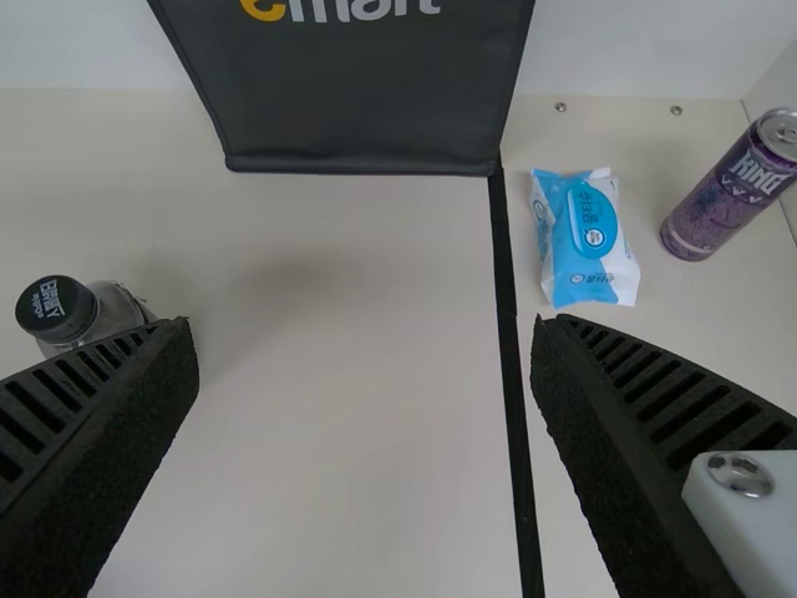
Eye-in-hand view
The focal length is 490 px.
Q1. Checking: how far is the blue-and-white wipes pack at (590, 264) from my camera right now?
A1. about 17.4 in

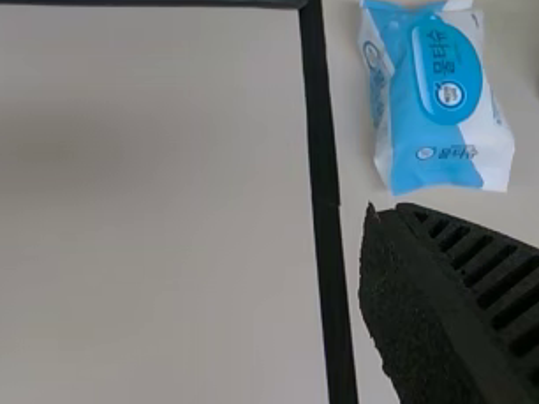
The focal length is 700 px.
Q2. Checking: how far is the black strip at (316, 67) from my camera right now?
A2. about 20.3 in

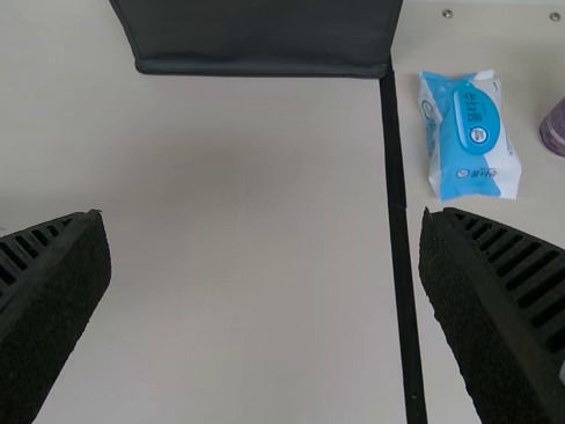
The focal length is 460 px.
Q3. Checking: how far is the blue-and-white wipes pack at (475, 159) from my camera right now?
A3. about 17.4 in

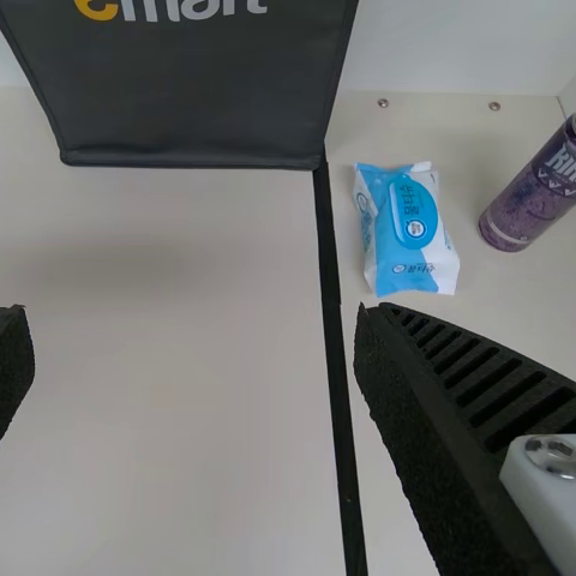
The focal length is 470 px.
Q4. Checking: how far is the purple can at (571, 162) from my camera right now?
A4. about 14.9 in

